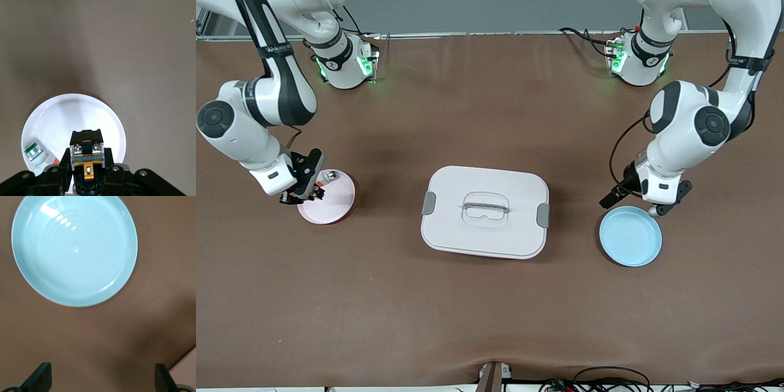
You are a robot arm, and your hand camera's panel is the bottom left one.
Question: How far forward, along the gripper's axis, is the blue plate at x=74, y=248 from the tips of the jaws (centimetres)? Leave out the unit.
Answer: 13

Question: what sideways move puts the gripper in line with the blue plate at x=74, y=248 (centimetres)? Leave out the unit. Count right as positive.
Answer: -5

